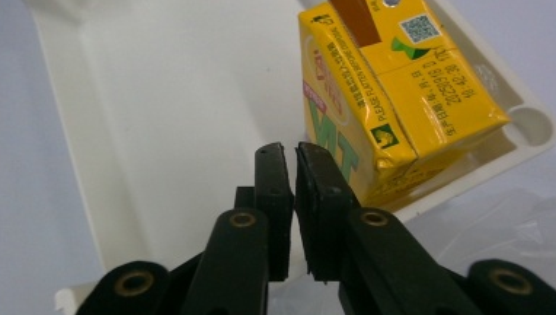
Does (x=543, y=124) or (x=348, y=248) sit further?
(x=543, y=124)

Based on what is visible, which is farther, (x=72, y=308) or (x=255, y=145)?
(x=255, y=145)

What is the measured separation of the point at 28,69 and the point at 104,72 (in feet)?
0.252

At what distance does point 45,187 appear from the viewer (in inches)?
8.77

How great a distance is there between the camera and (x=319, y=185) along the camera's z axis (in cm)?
7.9

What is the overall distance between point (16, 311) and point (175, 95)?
17.4cm

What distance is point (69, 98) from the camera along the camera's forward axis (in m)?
0.215

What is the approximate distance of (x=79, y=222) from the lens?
21.0 cm

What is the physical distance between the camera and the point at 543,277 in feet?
0.544

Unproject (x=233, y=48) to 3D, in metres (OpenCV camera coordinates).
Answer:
(-0.033, -0.081, 0.237)

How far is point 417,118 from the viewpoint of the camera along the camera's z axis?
0.093 meters

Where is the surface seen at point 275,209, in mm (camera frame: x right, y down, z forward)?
(-1, 13, 77)

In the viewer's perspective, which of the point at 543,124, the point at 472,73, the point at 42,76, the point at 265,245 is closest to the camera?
the point at 265,245

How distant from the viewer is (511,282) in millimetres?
57

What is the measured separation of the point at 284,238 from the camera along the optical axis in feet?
0.256

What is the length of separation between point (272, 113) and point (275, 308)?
122 mm

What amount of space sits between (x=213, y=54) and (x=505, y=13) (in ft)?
0.690

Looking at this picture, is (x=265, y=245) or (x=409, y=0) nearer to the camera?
(x=265, y=245)

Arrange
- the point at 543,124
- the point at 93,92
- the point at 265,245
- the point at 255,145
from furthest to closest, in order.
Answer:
the point at 93,92 > the point at 255,145 > the point at 543,124 > the point at 265,245

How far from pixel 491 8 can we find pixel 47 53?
320 mm

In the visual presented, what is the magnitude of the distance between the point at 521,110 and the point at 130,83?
0.785 ft

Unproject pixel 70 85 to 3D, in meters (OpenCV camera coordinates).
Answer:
(-0.149, -0.052, 0.223)

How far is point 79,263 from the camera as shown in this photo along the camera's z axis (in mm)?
201
